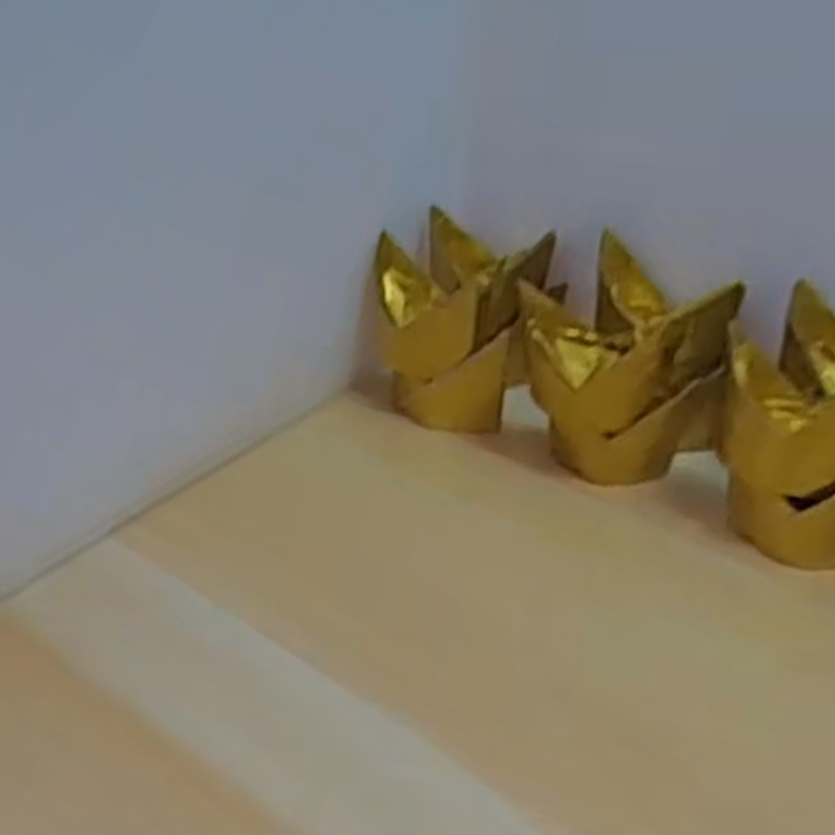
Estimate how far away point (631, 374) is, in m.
0.425
